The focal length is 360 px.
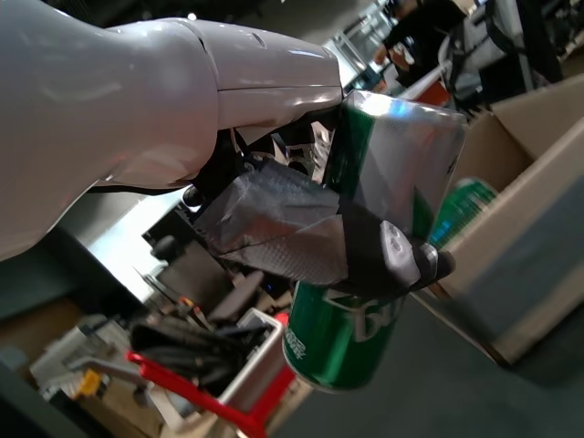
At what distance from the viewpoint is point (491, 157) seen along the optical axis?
17.32 inches

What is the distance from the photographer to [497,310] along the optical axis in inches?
10.35

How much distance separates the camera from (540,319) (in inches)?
10.40

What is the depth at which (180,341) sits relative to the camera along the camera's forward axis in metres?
1.08

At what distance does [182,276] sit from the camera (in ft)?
9.77

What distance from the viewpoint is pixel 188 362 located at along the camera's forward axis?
104.1 cm

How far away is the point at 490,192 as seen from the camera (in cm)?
38.7

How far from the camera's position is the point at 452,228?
1.300 ft
